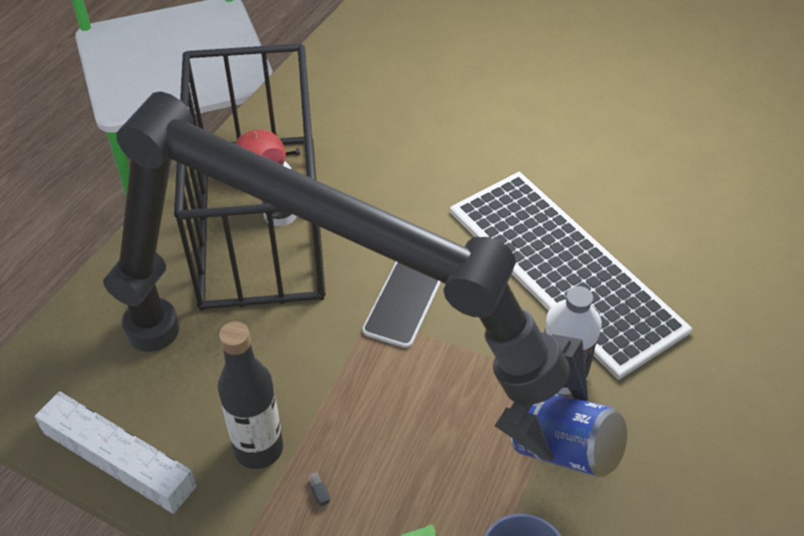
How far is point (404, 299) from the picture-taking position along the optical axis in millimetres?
1311

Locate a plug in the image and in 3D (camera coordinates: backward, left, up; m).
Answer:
(319, 490), at (-1.123, 0.095, -0.257)

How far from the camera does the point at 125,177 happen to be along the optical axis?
2406mm

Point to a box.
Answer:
(116, 452)

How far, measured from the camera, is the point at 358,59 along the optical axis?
1.660 meters

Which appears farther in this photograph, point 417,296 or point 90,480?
point 417,296

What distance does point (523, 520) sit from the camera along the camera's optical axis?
3.374 feet

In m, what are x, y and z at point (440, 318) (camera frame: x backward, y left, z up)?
(-1.301, -0.051, -0.068)

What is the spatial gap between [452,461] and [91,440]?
0.425 meters

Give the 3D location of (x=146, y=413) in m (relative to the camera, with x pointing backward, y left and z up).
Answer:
(-1.204, 0.317, -0.180)

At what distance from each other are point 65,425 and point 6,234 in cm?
169.0

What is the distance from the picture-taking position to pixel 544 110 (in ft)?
5.173

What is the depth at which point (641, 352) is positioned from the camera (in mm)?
1250

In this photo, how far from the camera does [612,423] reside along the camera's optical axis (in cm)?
102.1

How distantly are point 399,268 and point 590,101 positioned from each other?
0.481 metres

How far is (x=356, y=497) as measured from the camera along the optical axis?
1.131 meters

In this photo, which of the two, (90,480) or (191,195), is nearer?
(90,480)

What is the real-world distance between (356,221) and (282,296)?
41.2 centimetres

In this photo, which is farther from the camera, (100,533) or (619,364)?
(100,533)
